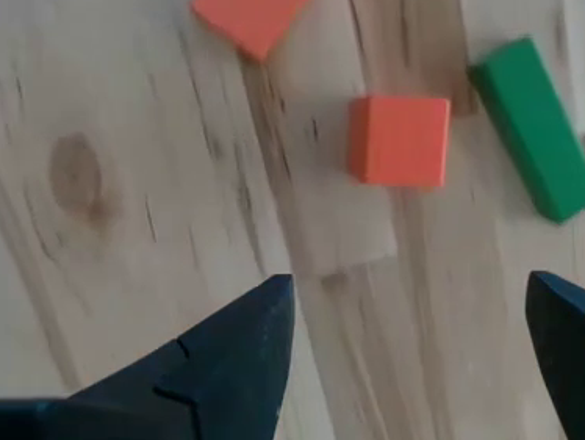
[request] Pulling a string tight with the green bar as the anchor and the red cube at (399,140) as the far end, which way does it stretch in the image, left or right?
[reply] Left
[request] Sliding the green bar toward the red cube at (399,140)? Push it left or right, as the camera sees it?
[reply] Left
